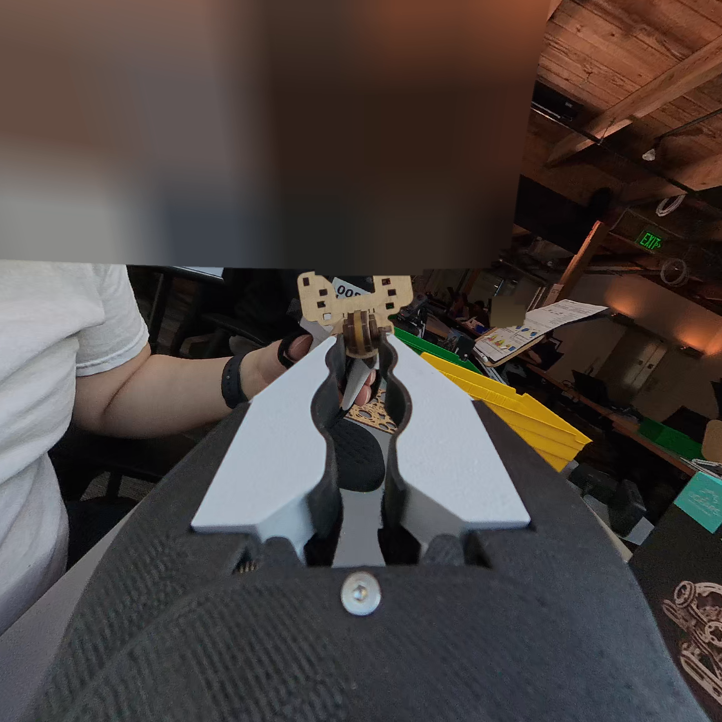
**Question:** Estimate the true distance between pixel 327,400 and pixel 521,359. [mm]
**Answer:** 4596 mm

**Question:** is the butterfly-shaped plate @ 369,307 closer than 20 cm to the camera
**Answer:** yes

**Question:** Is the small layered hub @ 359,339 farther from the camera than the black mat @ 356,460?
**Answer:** no

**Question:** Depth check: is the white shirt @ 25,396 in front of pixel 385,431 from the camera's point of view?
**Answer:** yes

